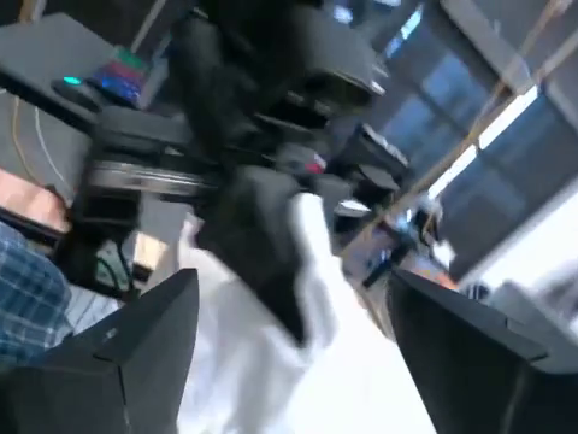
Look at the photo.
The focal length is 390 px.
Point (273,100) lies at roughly 7in from the camera.
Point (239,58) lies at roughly 8in from the camera.
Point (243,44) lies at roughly 8in from the camera.
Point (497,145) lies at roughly 173in from the camera.
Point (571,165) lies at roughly 181in from the camera.
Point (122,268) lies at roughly 23in from the camera.
